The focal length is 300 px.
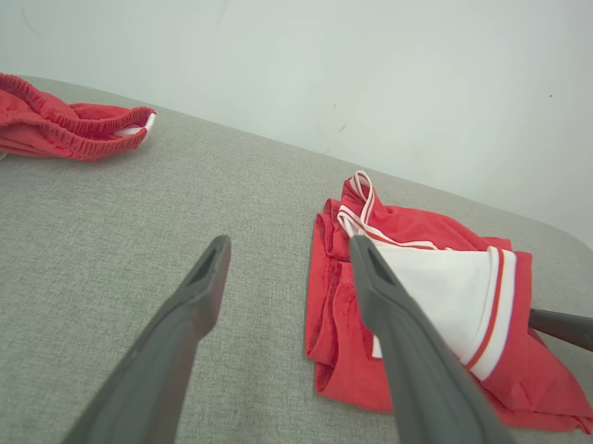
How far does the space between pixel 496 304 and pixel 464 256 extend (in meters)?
0.04

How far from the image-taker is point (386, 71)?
1.763 ft

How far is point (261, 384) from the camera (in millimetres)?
163

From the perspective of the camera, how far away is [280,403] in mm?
160

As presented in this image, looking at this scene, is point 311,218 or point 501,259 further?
point 311,218

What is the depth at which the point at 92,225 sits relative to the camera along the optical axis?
19.6 centimetres

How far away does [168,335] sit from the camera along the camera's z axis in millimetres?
67

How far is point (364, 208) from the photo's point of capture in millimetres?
251

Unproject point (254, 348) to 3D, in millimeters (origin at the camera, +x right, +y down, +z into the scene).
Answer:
(-24, 73, 175)

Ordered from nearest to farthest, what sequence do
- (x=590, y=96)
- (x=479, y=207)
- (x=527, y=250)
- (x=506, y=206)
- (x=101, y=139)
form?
1. (x=101, y=139)
2. (x=527, y=250)
3. (x=479, y=207)
4. (x=590, y=96)
5. (x=506, y=206)

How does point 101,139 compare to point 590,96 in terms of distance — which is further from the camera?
point 590,96

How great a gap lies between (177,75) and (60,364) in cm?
50.9

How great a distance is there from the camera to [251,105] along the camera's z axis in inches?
21.86

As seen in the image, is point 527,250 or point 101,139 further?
point 527,250

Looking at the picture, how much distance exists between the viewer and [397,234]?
25.5 cm

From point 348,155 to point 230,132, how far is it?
314 mm

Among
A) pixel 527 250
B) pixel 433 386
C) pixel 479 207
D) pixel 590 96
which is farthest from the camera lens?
pixel 590 96

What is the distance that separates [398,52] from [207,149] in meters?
0.41

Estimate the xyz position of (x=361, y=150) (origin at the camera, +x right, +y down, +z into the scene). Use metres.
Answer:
(0.135, -0.149, 0.630)

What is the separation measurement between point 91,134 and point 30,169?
0.170ft

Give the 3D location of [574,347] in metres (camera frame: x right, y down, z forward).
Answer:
(0.258, 0.117, 0.278)

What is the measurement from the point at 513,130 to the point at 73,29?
84.7cm

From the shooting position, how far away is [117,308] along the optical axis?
0.16 metres
